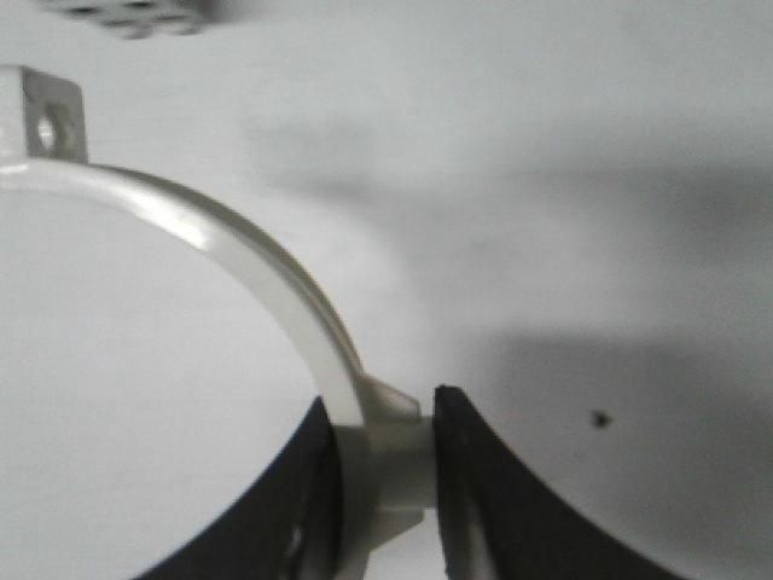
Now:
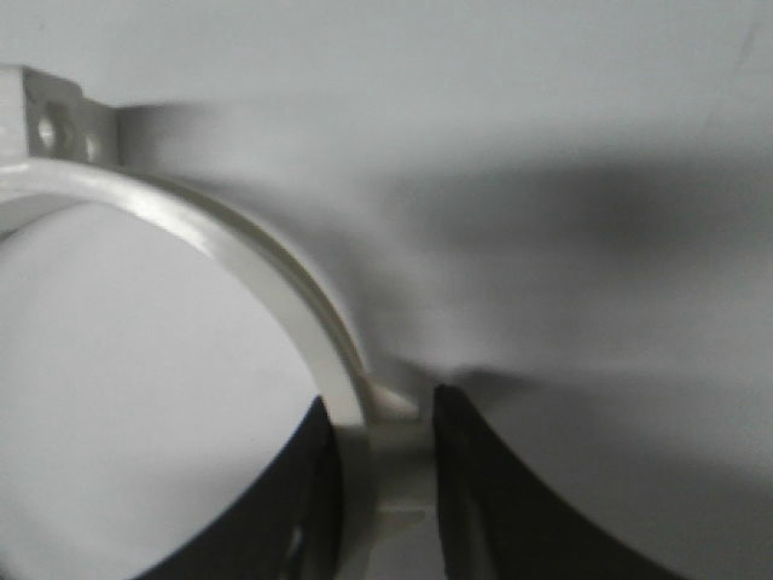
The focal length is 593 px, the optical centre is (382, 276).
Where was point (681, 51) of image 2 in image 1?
out of view
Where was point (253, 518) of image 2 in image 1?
on the gripper
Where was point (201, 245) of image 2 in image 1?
moved
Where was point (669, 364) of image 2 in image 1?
out of view
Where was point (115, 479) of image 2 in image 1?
out of view
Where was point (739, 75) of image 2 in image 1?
out of view
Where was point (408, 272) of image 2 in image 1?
out of view
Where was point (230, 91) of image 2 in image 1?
out of view
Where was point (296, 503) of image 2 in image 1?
on the gripper
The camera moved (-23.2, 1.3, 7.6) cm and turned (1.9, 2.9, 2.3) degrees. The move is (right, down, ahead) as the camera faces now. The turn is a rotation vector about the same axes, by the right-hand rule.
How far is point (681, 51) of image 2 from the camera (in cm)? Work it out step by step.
Match in image 1: out of view, so can't triangulate
Depth ~ 12.6 cm
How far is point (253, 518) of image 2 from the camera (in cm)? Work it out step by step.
Match in image 1: it moves with the camera, so can't triangulate
Depth ~ 7.3 cm
